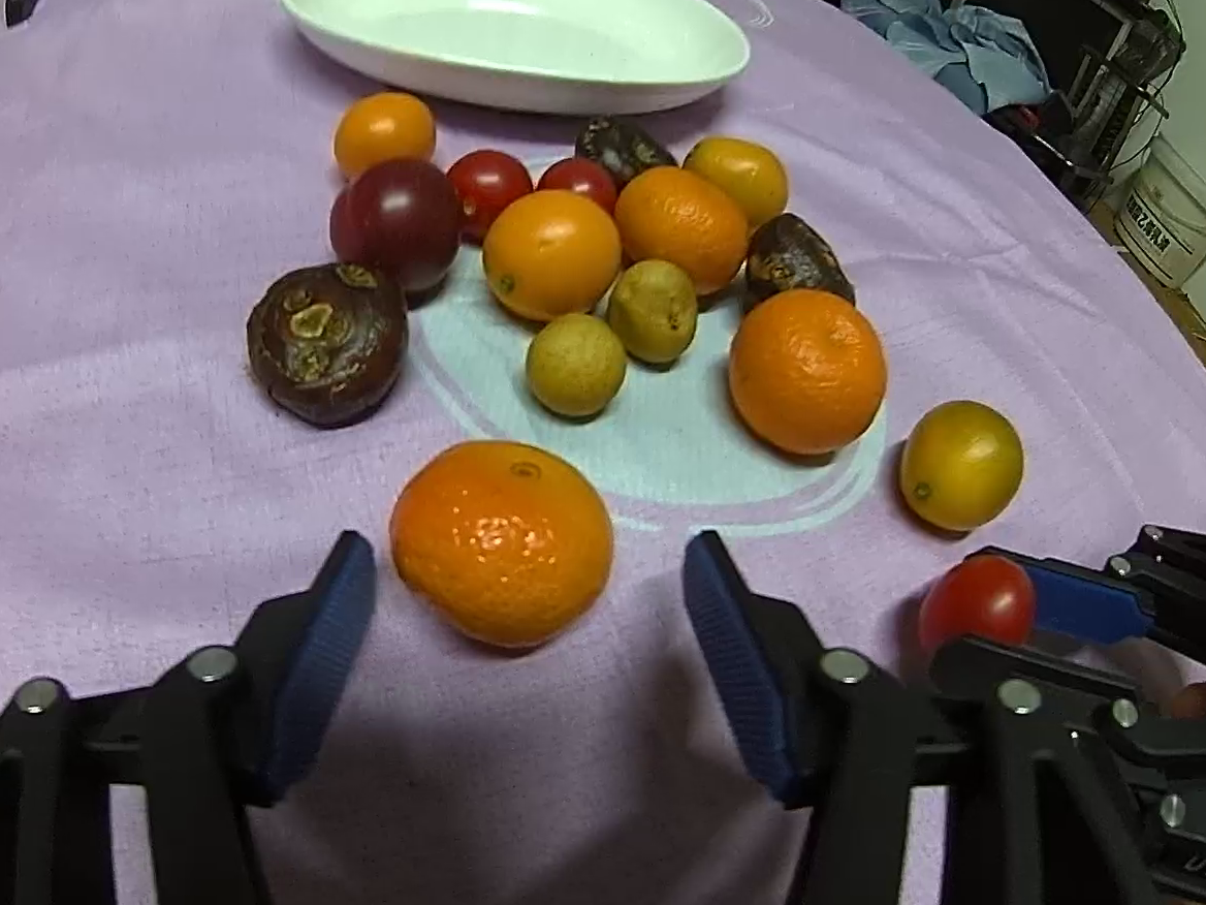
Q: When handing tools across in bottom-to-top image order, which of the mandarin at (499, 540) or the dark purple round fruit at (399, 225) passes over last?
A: The dark purple round fruit.
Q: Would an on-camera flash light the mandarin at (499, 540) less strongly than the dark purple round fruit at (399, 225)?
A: No.
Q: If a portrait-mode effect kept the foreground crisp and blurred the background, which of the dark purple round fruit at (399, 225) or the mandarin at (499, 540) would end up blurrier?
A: The dark purple round fruit.
